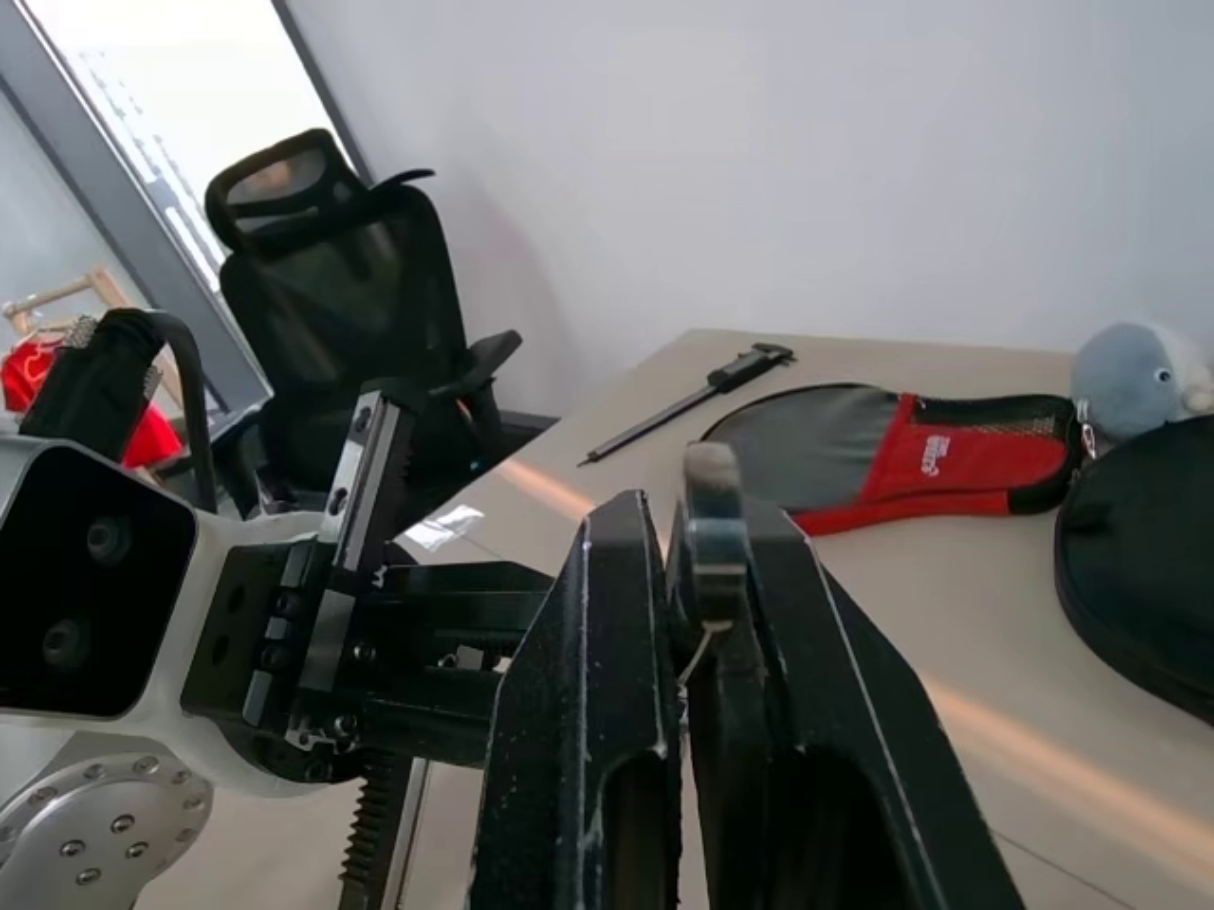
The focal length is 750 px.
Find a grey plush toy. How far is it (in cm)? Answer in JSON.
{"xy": [1139, 370], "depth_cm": 42.8}
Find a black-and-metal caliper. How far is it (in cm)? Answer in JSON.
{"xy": [691, 397], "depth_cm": 73.9}
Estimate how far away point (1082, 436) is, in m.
0.448
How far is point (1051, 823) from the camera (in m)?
0.299
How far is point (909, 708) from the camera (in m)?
0.061
